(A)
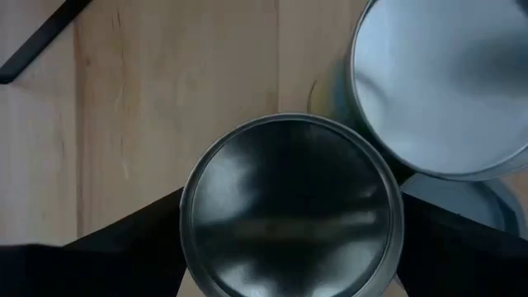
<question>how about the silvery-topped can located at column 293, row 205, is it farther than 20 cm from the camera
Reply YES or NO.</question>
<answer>NO</answer>
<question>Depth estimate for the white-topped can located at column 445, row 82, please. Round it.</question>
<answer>8 cm</answer>
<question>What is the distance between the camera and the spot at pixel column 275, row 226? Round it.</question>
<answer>8 cm</answer>
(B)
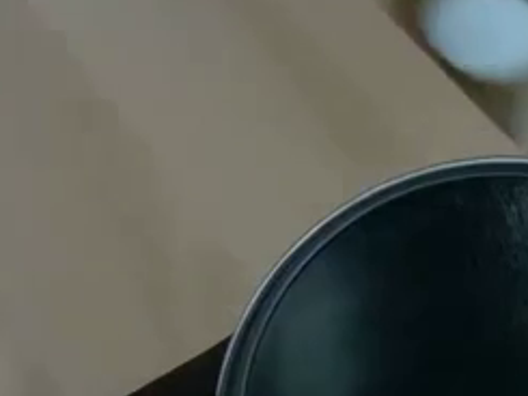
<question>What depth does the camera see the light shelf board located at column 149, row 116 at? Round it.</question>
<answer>30 cm</answer>
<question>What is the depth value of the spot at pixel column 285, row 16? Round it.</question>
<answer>32 cm</answer>
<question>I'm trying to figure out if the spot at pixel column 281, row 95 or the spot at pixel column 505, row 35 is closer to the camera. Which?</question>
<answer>the spot at pixel column 281, row 95</answer>
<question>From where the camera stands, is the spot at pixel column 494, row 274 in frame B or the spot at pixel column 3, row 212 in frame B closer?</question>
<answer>the spot at pixel column 494, row 274 in frame B</answer>
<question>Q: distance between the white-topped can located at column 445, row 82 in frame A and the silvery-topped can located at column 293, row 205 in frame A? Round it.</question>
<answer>6 cm</answer>
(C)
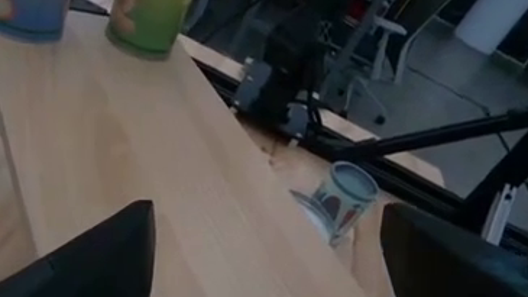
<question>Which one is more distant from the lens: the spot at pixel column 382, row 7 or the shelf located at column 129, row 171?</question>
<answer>the spot at pixel column 382, row 7</answer>
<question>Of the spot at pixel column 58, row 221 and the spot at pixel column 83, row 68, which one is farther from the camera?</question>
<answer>the spot at pixel column 83, row 68</answer>
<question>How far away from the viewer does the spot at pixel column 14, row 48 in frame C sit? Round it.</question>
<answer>34 cm</answer>
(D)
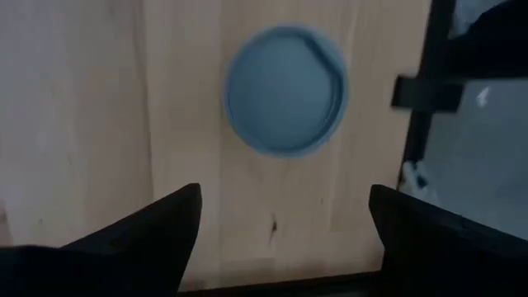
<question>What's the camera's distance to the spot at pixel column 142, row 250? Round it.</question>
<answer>6 cm</answer>
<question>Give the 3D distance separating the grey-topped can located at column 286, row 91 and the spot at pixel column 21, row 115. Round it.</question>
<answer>15 cm</answer>
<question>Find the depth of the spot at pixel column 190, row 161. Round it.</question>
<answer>18 cm</answer>
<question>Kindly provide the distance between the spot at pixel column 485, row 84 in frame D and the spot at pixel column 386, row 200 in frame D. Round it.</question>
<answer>20 cm</answer>
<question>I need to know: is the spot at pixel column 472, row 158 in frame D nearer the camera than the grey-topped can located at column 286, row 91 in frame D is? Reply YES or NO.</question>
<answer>NO</answer>
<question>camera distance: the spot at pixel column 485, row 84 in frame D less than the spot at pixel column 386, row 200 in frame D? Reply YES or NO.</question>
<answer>NO</answer>
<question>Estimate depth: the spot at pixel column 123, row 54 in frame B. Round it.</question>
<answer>32 cm</answer>
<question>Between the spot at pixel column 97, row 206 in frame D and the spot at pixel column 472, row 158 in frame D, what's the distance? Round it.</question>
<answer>30 cm</answer>
